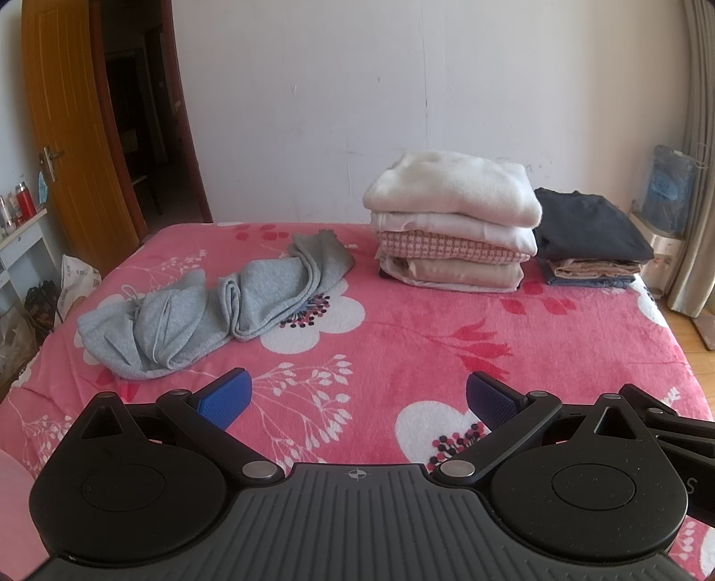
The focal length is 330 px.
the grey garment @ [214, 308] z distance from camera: 56.4 centimeters
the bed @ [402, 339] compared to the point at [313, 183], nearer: the bed @ [402, 339]
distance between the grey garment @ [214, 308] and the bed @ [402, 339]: 33.5 centimeters
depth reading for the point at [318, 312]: 60.2 centimeters
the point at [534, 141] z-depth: 120.6 centimeters
